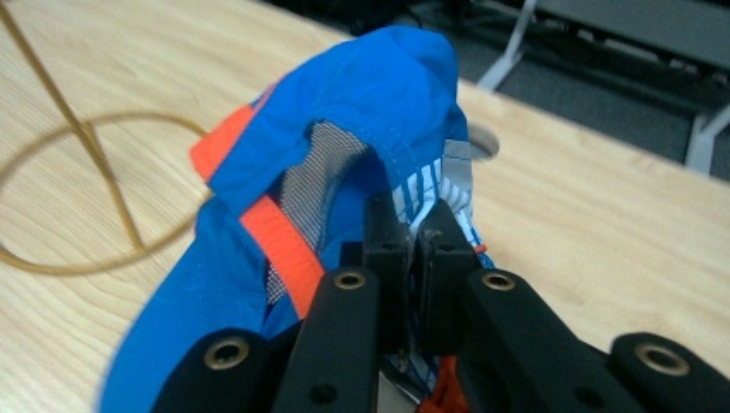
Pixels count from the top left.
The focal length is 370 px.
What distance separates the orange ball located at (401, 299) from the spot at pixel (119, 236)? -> I don't see any orange ball in this image.
Point to the cap, then give the depth in inches. -> (345, 172), 4.9 in
At what distance from the camera does the orange strap located at (284, 246) appear? -> 4.7 in
